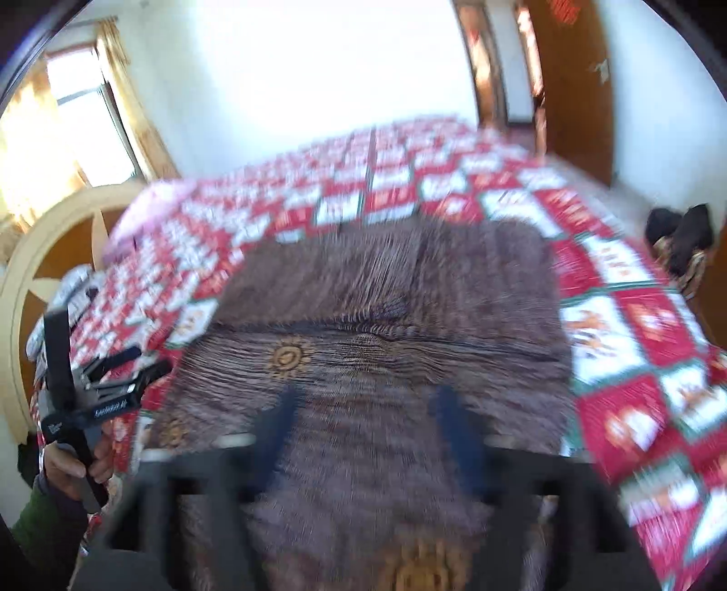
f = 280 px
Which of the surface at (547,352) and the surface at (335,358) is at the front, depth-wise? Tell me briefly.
The surface at (547,352) is closest.
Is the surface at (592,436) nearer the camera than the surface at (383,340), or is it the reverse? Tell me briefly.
The surface at (592,436) is closer to the camera.
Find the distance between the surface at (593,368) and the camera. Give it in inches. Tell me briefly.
That's 6.3 inches.
